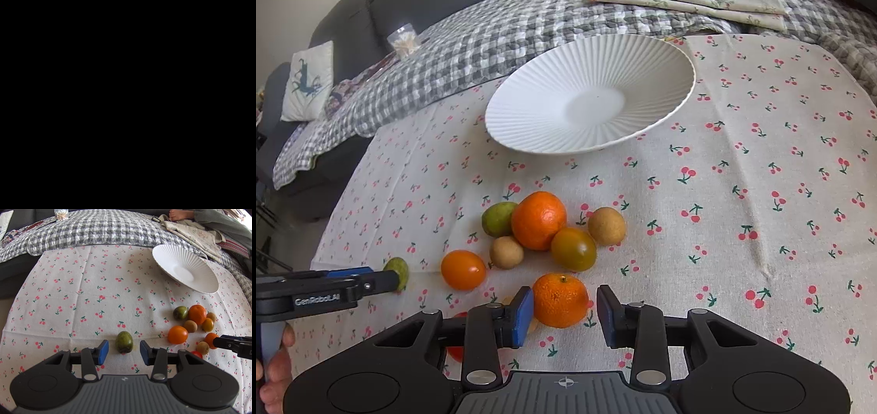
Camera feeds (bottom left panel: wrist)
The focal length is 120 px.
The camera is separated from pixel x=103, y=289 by 24.2 centimetres.
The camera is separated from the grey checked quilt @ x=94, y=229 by 31.5 centimetres.
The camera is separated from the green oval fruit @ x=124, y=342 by 16.7 centimetres.
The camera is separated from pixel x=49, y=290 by 22.7 centimetres.
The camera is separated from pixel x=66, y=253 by 30.8 centimetres.
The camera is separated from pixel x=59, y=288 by 23.3 centimetres.
